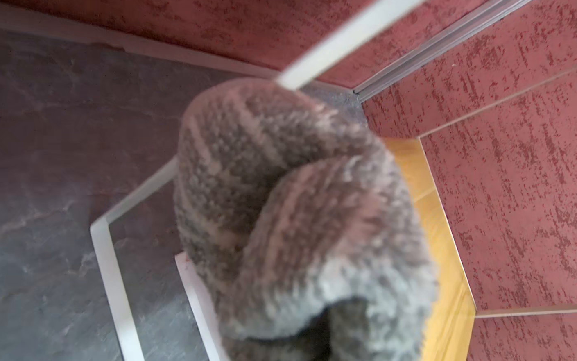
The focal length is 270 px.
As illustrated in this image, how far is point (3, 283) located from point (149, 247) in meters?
0.085

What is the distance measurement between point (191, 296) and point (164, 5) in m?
0.265

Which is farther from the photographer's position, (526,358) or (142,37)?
(526,358)

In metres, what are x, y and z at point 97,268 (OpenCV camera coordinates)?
(-0.137, 0.060, 0.197)

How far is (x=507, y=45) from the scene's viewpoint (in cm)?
56.4

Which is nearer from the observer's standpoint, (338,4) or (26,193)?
(26,193)

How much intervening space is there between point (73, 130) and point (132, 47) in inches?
4.51

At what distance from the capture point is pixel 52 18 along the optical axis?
0.248m

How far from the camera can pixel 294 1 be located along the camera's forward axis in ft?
1.165

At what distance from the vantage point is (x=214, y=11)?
32.2 centimetres

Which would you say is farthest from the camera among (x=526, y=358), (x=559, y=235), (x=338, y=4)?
(x=526, y=358)

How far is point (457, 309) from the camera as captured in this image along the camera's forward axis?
10.01 inches

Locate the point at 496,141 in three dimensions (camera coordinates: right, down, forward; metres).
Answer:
(0.445, -0.076, 0.589)

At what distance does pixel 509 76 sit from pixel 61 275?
75.5cm

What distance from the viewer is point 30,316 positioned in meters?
0.165

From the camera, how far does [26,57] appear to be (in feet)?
0.691

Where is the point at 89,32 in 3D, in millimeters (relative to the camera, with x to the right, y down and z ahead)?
(-180, -124, 264)

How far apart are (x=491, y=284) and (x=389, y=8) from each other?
757mm

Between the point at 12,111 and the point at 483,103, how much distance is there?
73.5 cm

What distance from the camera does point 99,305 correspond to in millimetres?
190

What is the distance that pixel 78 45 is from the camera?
0.792 feet

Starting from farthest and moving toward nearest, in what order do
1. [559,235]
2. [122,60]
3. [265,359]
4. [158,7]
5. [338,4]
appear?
[559,235]
[338,4]
[158,7]
[122,60]
[265,359]

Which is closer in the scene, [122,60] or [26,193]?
[26,193]
